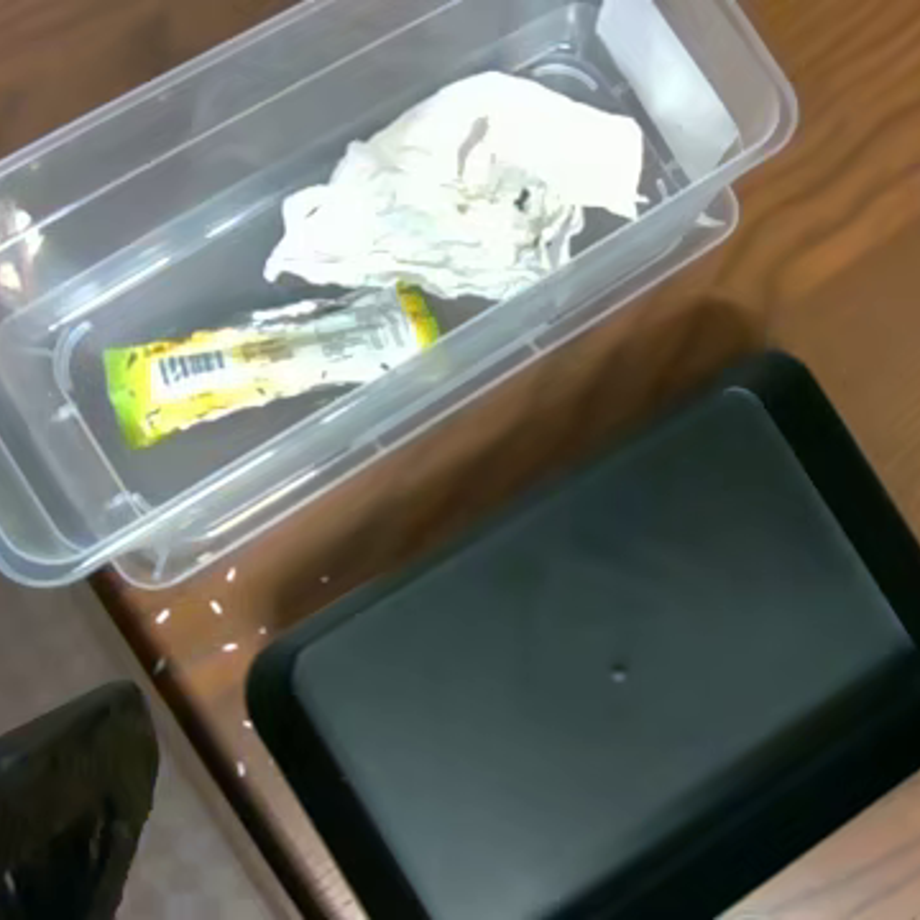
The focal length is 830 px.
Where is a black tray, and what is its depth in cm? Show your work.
Position in the image: (596, 711)
Edges: (342, 870), (906, 527)
Span in pixels = √((906 − 342)² + (870 − 527)²) = 660 px
Physical span ≈ 28.1 cm
Depth = focal length × physical span / span in pixels = 830 × 28.1 / 660 = 35.3 cm
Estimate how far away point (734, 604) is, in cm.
38.2
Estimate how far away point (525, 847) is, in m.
0.359
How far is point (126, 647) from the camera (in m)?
0.353
